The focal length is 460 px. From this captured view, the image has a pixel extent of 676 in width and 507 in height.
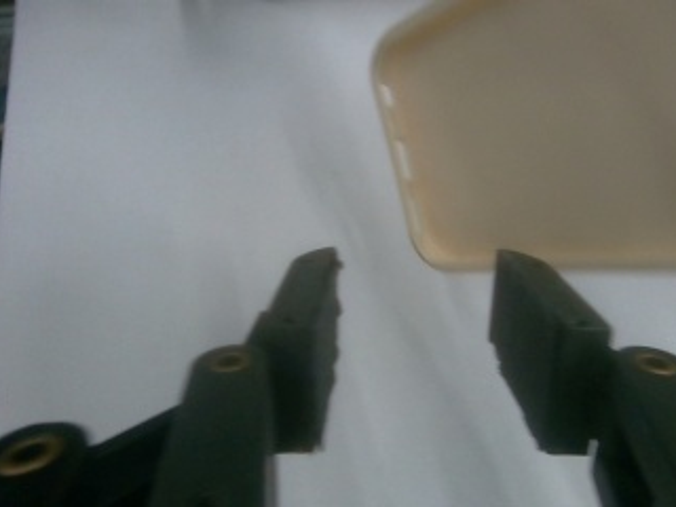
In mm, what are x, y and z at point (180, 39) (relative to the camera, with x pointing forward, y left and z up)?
(255, 85, 116)

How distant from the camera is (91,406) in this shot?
0.564 ft

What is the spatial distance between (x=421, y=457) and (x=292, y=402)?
0.369 ft

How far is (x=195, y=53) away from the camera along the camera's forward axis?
251 millimetres

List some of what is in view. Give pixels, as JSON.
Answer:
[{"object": "case", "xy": [613, 127]}]

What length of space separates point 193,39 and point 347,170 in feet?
0.39

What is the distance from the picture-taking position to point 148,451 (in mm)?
64

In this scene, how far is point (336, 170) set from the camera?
223 mm

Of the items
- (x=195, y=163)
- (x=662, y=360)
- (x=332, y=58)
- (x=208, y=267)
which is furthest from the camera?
(x=332, y=58)

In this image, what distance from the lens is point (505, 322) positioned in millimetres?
92

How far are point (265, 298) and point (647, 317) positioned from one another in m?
0.17

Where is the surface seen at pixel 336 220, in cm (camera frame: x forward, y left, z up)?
(21.1, 0.0, 1.5)

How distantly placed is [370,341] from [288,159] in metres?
0.10

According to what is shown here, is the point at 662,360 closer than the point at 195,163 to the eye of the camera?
Yes

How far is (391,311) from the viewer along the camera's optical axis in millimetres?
192

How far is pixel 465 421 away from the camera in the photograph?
17.3 centimetres

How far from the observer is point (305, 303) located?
0.273ft

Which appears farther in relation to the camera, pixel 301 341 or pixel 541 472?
pixel 541 472
